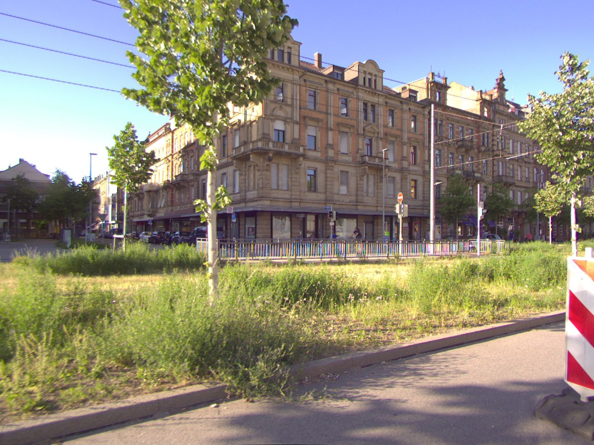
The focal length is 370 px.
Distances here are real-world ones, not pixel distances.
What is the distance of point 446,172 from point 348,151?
11.8 meters

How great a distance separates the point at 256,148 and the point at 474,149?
3462 centimetres

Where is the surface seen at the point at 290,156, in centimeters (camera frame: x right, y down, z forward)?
(-61, -596, 3446)

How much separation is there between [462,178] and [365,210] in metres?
20.2

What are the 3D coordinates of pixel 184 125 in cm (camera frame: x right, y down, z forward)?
(-155, -129, 499)

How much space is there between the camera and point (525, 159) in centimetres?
5914

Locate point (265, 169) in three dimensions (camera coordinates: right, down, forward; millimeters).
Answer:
(-2870, -4586, 32851)

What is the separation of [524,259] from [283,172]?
1021 inches

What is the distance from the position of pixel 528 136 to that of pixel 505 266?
3679mm

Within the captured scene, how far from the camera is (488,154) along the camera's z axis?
175 ft

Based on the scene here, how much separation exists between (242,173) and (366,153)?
13.2 m

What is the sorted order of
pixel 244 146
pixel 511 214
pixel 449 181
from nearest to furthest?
pixel 244 146
pixel 449 181
pixel 511 214

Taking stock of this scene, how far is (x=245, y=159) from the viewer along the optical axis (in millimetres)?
35246

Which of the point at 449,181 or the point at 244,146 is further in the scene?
the point at 449,181

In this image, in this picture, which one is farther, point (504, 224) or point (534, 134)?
point (504, 224)

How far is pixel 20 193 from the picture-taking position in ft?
150

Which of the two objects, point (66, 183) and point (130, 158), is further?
point (66, 183)

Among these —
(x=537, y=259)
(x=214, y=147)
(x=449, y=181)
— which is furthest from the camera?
(x=449, y=181)

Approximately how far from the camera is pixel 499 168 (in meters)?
54.9

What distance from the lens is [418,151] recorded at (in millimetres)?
45147

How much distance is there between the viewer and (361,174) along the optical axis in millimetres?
39399

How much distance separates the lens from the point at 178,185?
49.3m

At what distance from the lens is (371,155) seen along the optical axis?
39.2 m
